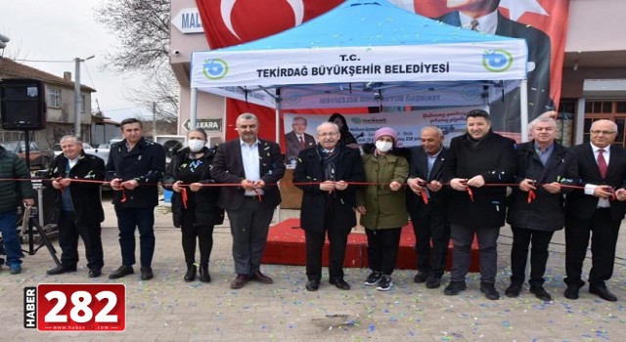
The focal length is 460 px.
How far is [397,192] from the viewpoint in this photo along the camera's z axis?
432 cm

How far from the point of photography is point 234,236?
14.8 ft

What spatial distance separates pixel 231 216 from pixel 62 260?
205 cm

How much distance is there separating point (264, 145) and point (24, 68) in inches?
1604

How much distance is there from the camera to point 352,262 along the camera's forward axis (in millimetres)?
5160

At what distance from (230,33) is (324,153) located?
20.2 feet

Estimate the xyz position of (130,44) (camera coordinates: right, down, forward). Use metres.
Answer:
(-8.66, -6.01, 21.62)

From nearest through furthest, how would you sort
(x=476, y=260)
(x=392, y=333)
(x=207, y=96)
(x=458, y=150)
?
(x=392, y=333) → (x=458, y=150) → (x=476, y=260) → (x=207, y=96)

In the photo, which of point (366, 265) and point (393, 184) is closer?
point (393, 184)

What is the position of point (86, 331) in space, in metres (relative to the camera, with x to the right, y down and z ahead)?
(-1.67, 1.18, 3.35)

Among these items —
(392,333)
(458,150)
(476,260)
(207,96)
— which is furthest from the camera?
(207,96)

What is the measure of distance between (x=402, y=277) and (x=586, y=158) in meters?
2.08

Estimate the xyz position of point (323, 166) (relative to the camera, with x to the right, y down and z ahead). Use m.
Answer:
(0.10, -0.04, 4.23)

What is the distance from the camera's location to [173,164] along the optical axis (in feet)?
14.8

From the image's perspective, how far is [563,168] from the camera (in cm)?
388

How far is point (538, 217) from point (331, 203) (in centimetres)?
181

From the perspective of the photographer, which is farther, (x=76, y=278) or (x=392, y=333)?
(x=76, y=278)

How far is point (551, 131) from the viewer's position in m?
3.89

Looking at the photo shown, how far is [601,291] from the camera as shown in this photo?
4.18 metres

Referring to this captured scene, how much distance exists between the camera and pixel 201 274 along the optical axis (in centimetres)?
471

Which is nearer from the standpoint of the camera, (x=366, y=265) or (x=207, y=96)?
(x=366, y=265)

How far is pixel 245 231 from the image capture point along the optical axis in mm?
4457

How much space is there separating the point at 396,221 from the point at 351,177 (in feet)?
1.92
